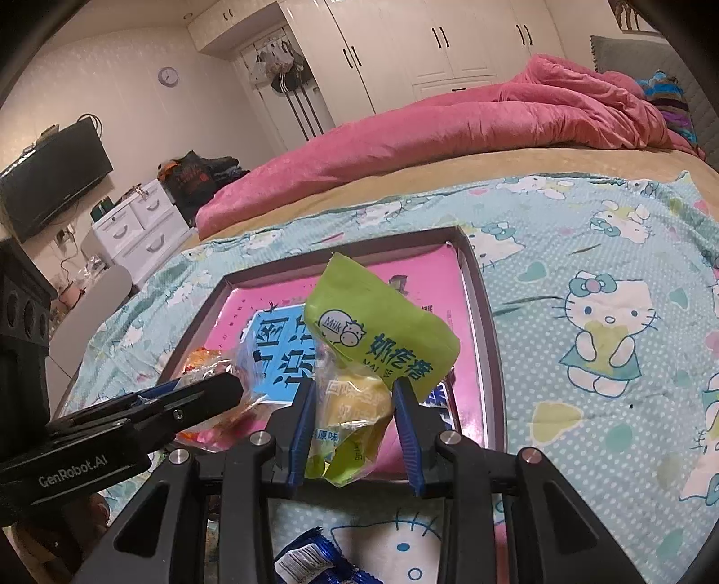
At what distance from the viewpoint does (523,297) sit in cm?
19.8

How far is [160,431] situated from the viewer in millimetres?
83

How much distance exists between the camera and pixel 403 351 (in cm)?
11.6

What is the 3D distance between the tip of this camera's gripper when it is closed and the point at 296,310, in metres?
0.172

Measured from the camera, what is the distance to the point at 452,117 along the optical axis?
18.88 inches

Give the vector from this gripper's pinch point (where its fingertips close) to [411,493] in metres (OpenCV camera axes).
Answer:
(0.031, 0.068, 0.005)

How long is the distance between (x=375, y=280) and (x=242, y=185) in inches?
31.65

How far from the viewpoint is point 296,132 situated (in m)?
2.757

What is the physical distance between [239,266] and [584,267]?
0.473m

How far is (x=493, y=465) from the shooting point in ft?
0.220

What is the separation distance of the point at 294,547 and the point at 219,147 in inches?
112.51

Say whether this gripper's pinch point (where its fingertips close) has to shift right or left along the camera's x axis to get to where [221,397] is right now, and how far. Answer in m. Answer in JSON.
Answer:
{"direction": "left", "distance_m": 0.064}

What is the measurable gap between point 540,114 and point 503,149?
16.6 centimetres

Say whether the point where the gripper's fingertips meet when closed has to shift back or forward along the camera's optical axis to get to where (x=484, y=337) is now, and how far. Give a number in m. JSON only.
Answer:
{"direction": "forward", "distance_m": 0.046}

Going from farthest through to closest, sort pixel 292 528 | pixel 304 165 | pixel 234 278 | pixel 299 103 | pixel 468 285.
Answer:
pixel 299 103 → pixel 304 165 → pixel 234 278 → pixel 468 285 → pixel 292 528

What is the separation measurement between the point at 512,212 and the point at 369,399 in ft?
0.977

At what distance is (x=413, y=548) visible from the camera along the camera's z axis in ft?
0.352

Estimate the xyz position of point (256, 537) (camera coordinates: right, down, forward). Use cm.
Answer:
(-2.2, 4.9, 4.3)

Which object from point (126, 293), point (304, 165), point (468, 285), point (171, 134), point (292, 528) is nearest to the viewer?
point (292, 528)

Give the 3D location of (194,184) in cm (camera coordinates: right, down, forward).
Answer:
(-115.3, -92.5, 156.4)

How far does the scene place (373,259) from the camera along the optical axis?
0.293 meters

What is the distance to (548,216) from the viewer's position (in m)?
0.250

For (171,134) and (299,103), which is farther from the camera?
(299,103)

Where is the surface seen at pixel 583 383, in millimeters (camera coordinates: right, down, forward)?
(150, 46, 132)

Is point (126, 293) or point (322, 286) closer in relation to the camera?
point (322, 286)

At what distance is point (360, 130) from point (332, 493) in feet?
2.297

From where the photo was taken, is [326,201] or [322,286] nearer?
[322,286]
